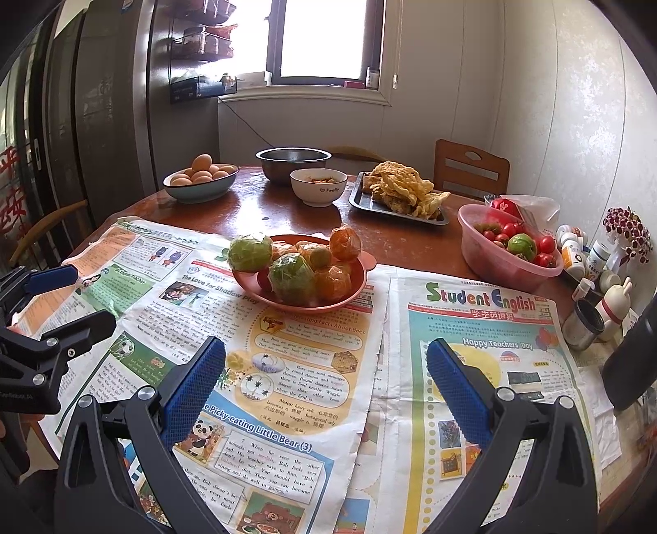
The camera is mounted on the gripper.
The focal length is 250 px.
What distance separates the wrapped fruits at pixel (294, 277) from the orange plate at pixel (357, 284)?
76 millimetres
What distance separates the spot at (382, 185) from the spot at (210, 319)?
423 millimetres
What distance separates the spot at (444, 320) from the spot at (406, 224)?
250 millimetres
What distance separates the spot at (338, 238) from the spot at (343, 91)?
1143 millimetres
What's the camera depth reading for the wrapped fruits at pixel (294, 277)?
235 millimetres
